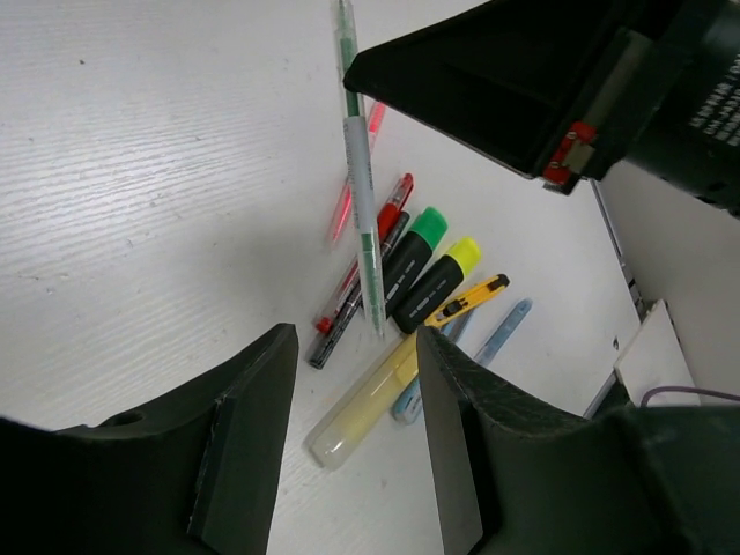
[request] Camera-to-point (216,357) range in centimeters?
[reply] 25 cm
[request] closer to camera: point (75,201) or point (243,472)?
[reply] point (243,472)
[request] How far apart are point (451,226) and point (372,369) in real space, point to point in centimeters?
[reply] 15 cm
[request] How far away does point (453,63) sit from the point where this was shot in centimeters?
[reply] 17 cm
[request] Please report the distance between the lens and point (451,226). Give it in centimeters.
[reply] 40 cm
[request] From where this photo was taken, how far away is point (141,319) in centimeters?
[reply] 23 cm
